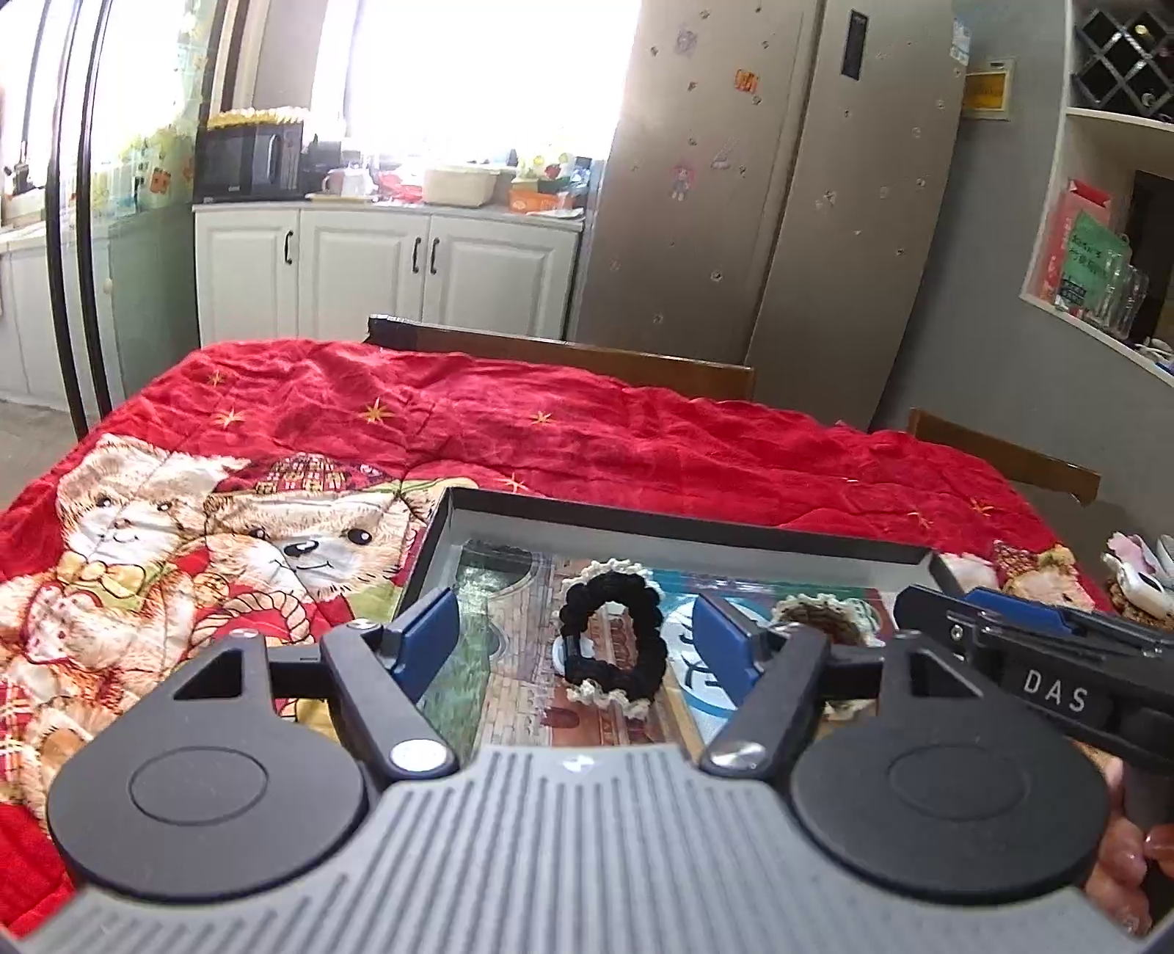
gripper opening for the black scrunchie	4 cm
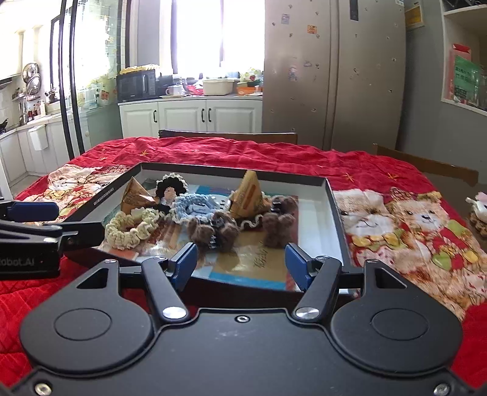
gripper opening for the brown fuzzy hair clip at (278, 221)	3 cm
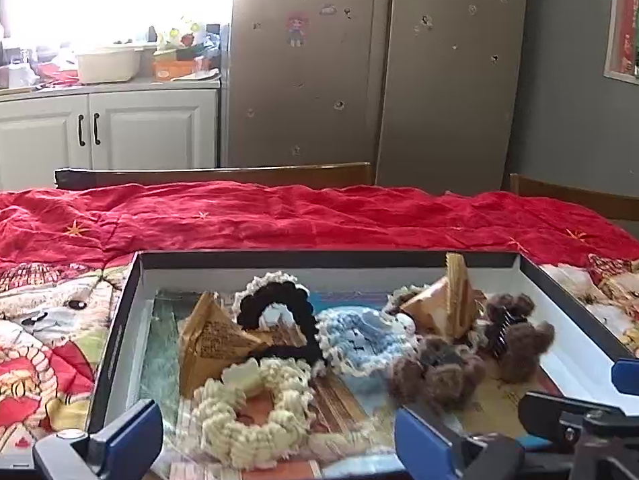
gripper opening for the cream scrunchie	6 cm
